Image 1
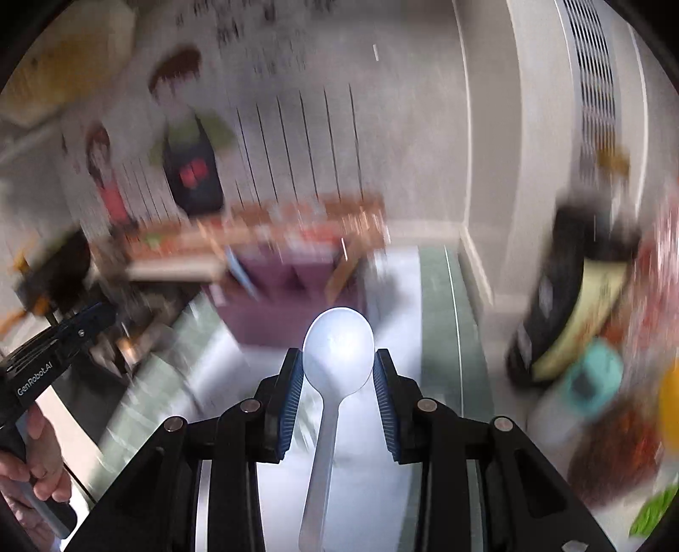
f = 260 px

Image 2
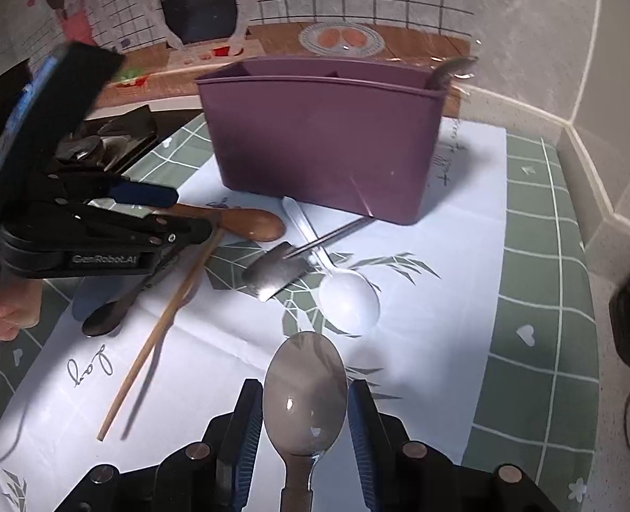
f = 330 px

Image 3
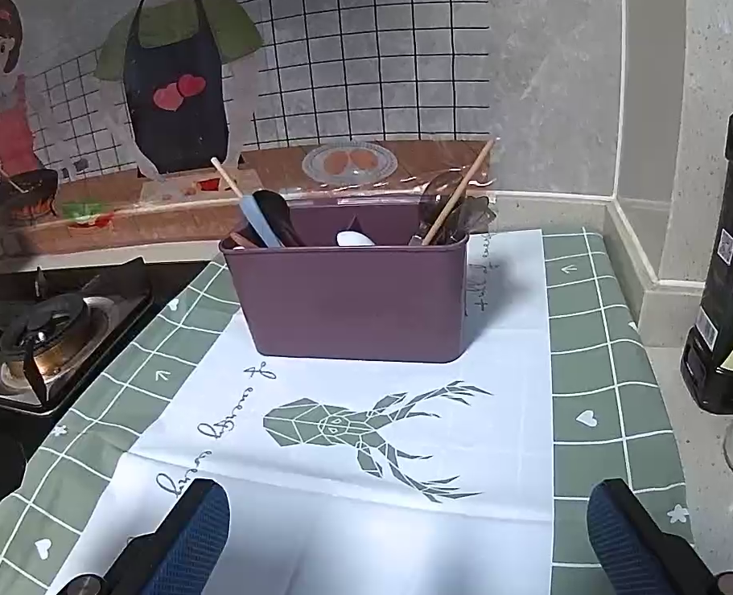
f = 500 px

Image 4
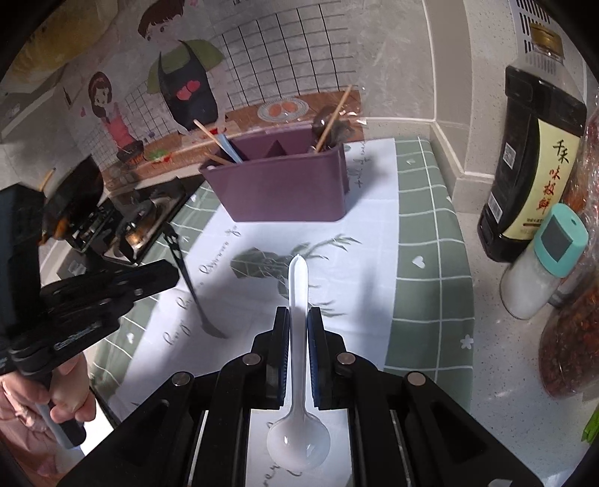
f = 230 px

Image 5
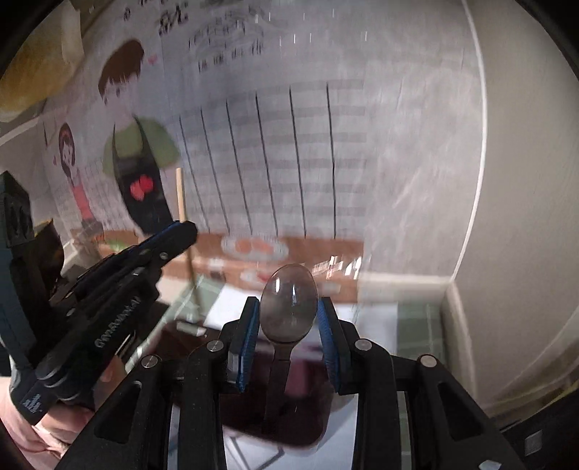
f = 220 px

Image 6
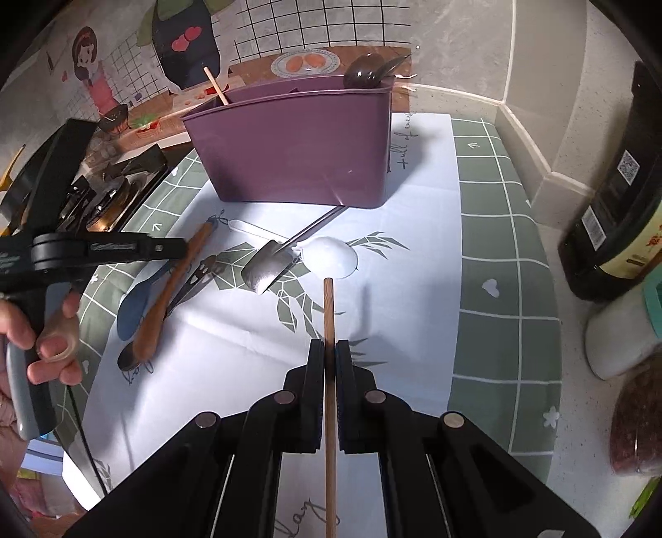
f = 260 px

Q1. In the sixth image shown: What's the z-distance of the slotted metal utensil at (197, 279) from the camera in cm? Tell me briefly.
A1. Approximately 20.6 cm.

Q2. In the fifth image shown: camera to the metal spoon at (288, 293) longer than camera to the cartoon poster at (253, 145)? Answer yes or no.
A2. no

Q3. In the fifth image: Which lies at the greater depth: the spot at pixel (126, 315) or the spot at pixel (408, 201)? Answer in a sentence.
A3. That would be the spot at pixel (408, 201).

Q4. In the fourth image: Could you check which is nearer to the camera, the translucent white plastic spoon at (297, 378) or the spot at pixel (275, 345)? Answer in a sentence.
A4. It's the spot at pixel (275, 345).

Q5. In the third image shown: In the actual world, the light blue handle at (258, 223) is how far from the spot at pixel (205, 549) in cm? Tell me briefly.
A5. approx 34.3 cm

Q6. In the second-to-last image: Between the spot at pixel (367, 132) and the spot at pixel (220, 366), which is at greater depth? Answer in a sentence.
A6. The spot at pixel (367, 132) is further.

